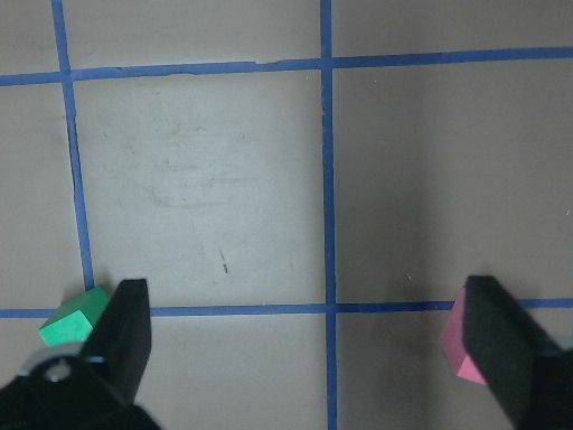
[request] Identify whether the green cube located at (74,320) is left or right of the gripper in the image.
[reply] Left.
[request] Would you say the pink cube located at (452,335) is less than 87 cm from the gripper's fingertips?
[reply] Yes
[request] Compute the up-down displacement of the green cube located at (74,320) from the gripper's pointing axis in the tool frame. No need to be exact.
[reply] Offset is 18 cm down.
[request] find the forward offset of the green cube located at (74,320) from the fingertips along the gripper's axis
No need to be exact.
[reply] About 30 cm along the axis.
